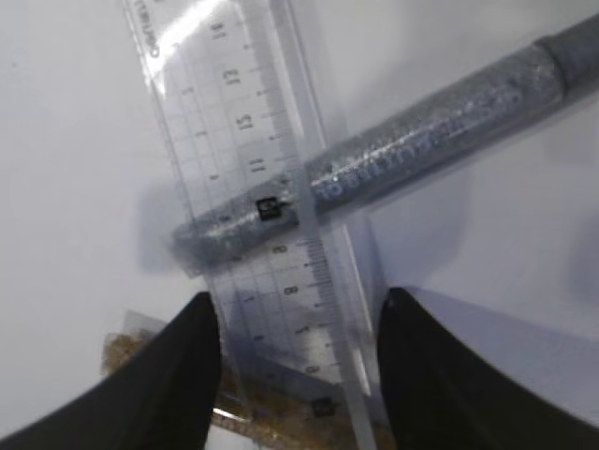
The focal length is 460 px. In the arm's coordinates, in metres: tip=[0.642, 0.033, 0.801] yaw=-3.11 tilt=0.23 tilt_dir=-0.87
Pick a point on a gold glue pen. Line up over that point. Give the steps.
Gold glue pen: pixel (235, 404)
Going straight down, the gripper lands at: (297, 304)
Error right in the image ≈ -0.015 m
Error up in the image ≈ -0.025 m
Image right, in the arm's axes = (cos(yaw), sin(yaw)) = (cos(-3.11), sin(-3.11)) = (-1.000, -0.032)
Image up, in the arm's axes = (-sin(yaw), cos(yaw)) = (0.032, -1.000)
Move = error right · image right + error up · image up = -0.015 · (-1.000, -0.032) + (-0.025) · (0.032, -1.000) = (0.014, 0.025) m
New position = tip + move = (0.642, 0.033) + (0.014, 0.025) = (0.656, 0.058) m
Length of the move = √(0.014² + 0.025²) = 0.029 m
Lined up to begin with (within 0.02 m)? 0.029 ≥ 0.02, so no
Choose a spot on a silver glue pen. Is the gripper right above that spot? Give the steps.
Silver glue pen: pixel (421, 131)
Going straight down, the gripper lands at: (297, 304)
Error right in the image ≈ 0.028 m
Error up in the image ≈ 0.046 m
Image right, in the arm's axes = (cos(yaw), sin(yaw)) = (cos(-3.11), sin(-3.11)) = (-1.000, -0.032)
Image up, in the arm's axes = (-sin(yaw), cos(yaw)) = (0.032, -1.000)
Move = error right · image right + error up · image up = 0.028 · (-1.000, -0.032) + 0.046 · (0.032, -1.000) = (-0.027, -0.047) m
New position = tip + move = (0.642, 0.033) + (-0.027, -0.047) = (0.615, -0.014) m
Length of the move = √((-0.027)² + (-0.047)²) = 0.054 m
Lined up (within 0.02 m)? 0.054 ≥ 0.02, so no
